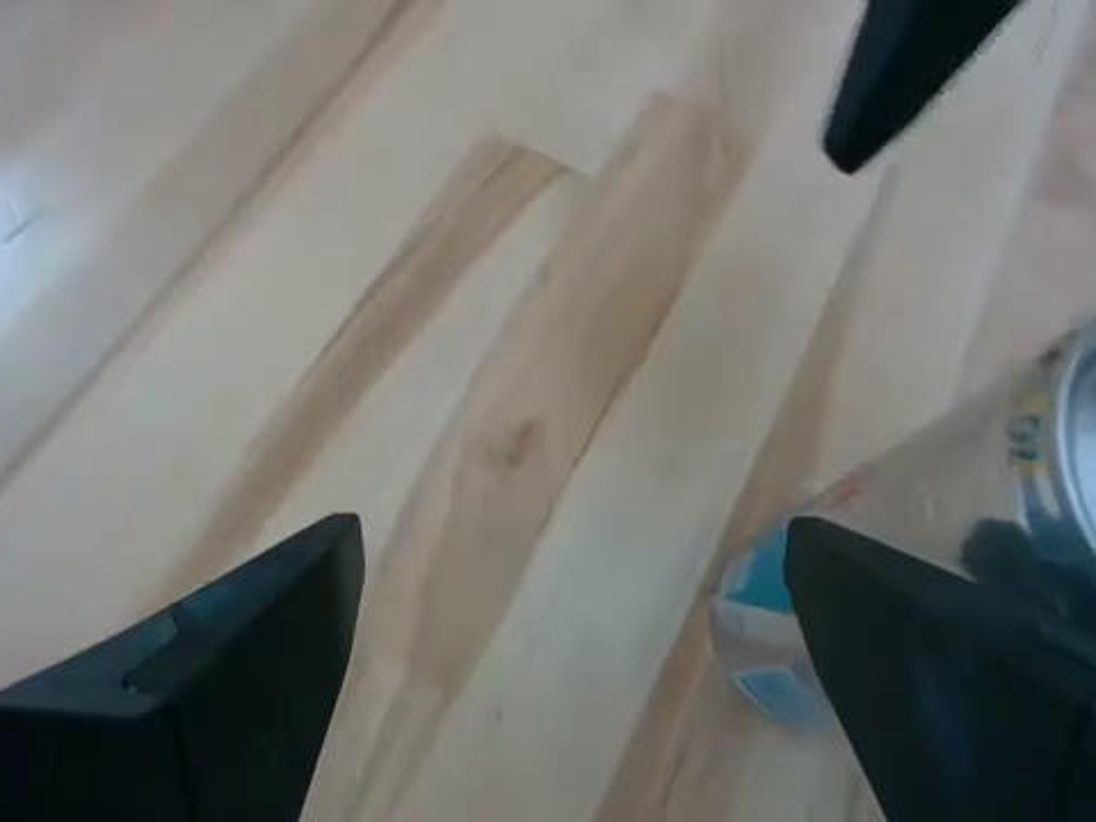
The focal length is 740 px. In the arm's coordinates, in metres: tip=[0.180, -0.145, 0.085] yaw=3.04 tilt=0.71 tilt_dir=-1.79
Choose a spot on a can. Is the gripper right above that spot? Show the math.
Can: at (1058, 492)
Going straight down, the gripper lands at: (511, 613)
Error right in the picture ≈ 0.048 m
Error up in the picture ≈ 0.001 m
Picture right, in the arm's axes = (cos(yaw), sin(yaw)) = (cos(3.04), sin(3.04)) = (-0.995, 0.101)
Picture up, in the arm's axes = (-sin(yaw), cos(yaw)) = (-0.101, -0.995)
Move = error right × picture right + error up × picture up = 0.048 × (-0.995, 0.101) + 0.001 × (-0.101, -0.995) = (-0.048, 0.004) m
Goal = tip + move = (0.180, -0.145) + (-0.048, 0.004) = (0.132, -0.141) m
Length of the move = √((-0.048)² + 0.004²) = 0.048 m
Lined up (within 0.02 m)? 0.048 ≥ 0.02, so no
